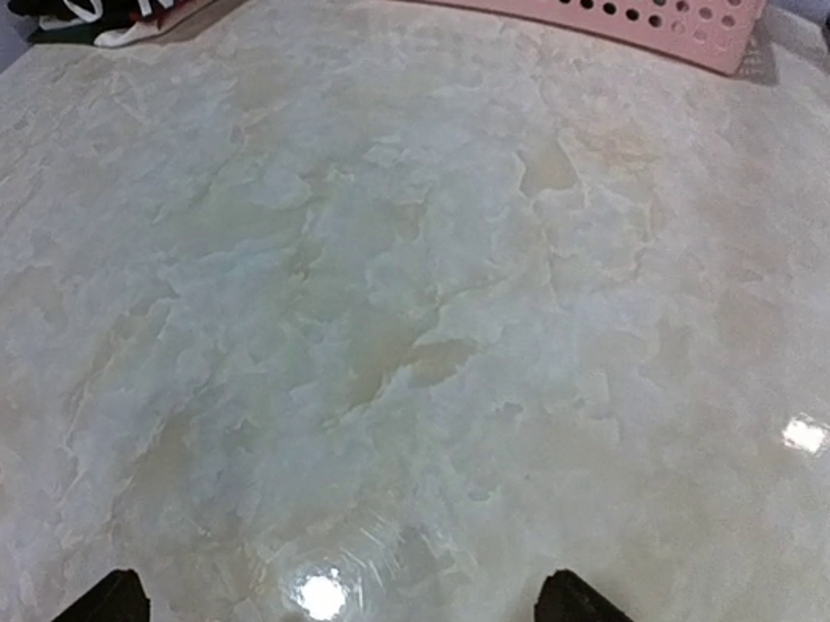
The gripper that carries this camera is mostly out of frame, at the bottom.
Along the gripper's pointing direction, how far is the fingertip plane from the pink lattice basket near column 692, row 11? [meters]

approximately 0.226 meters

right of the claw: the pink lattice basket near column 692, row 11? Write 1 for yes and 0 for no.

1

